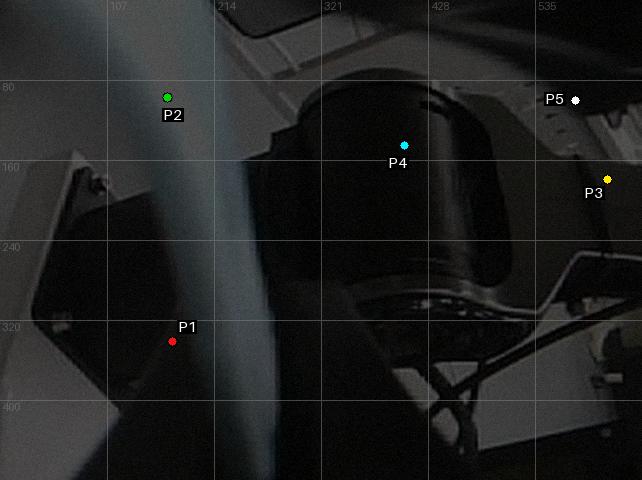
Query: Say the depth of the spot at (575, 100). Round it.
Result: 19 cm
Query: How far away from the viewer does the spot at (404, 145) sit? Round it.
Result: 42 cm
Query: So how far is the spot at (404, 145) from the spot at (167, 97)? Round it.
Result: 35 cm
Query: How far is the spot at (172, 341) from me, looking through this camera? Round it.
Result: 10 cm
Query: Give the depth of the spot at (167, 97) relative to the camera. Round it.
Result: 8 cm
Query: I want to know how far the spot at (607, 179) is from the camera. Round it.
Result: 46 cm
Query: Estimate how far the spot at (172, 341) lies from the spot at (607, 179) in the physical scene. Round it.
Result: 38 cm
